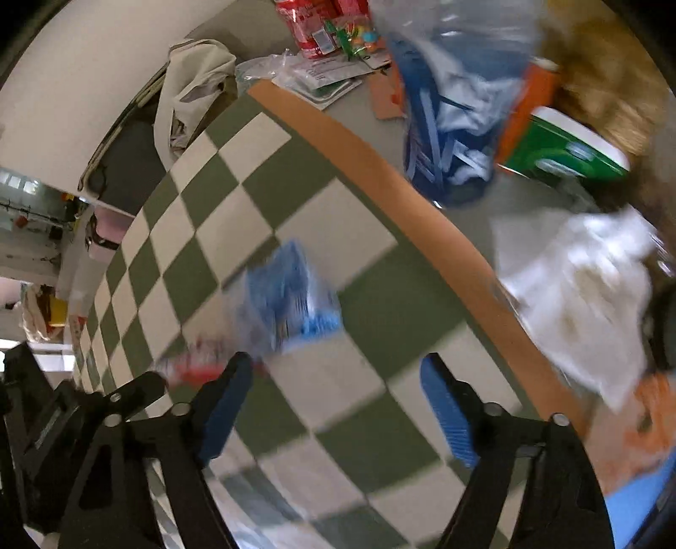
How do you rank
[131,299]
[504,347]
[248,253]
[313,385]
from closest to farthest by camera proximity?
[504,347]
[313,385]
[248,253]
[131,299]

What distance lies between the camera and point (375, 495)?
17.0 cm

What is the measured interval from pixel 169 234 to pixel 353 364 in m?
0.273

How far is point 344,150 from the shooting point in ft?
0.718

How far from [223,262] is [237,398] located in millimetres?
187

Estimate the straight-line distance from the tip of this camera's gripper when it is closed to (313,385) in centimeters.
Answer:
8.5

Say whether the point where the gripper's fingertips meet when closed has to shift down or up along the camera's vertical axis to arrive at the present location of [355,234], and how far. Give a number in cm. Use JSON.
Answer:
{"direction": "up", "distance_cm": 8.0}

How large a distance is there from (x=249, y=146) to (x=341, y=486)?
362mm

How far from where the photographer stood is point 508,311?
16.0 centimetres

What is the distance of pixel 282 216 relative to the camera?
0.229 metres

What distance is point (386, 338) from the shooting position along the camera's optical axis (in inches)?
7.45

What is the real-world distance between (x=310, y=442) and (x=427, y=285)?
0.528 feet

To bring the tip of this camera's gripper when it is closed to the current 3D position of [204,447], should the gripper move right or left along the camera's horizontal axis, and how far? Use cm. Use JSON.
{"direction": "left", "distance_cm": 3.9}

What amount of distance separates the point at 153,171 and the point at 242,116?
0.728 metres

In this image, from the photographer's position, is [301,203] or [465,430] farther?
[301,203]

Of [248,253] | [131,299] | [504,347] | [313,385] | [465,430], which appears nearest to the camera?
[465,430]

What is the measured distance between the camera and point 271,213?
234 millimetres

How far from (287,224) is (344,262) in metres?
0.066

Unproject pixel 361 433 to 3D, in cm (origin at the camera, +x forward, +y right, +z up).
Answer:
(18.3, 2.1, -11.5)

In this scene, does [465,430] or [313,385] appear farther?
[313,385]

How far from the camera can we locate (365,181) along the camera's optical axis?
20.9 centimetres

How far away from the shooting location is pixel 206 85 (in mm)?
489

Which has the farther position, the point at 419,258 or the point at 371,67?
the point at 371,67

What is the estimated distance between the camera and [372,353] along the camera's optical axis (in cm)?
19.0

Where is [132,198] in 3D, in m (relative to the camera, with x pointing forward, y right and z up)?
(0.754, -0.800, 0.356)

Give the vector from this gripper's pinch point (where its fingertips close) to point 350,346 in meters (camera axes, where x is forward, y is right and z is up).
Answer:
(0.067, 0.011, -0.008)

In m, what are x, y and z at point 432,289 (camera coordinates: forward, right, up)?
(0.184, 0.072, -0.001)
